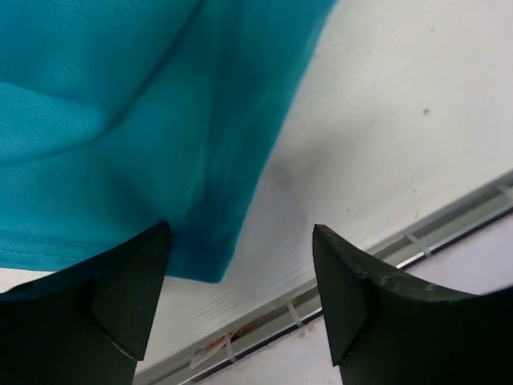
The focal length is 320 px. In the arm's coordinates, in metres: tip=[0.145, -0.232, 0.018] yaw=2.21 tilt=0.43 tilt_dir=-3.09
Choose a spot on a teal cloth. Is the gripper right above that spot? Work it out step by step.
Teal cloth: at (143, 107)
Spot straight below the gripper: (235, 221)
Offset right in the picture ≈ -0.034 m
Offset up in the picture ≈ 0.058 m
Picture right, in the arm's axes = (cos(yaw), sin(yaw)) = (cos(2.21), sin(2.21)) = (-0.597, 0.803)
Picture up, in the arm's axes = (-sin(yaw), cos(yaw)) = (-0.803, -0.597)
Move = offset right × picture right + offset up × picture up = -0.034 × (-0.597, 0.803) + 0.058 × (-0.803, -0.597) = (-0.026, -0.062) m
Goal = tip + move = (0.145, -0.232) + (-0.026, -0.062) = (0.119, -0.294) m
Distance to move = √((-0.026)² + (-0.062)²) = 0.067 m
Lined up (within 0.02 m)? 0.067 ≥ 0.02, so no
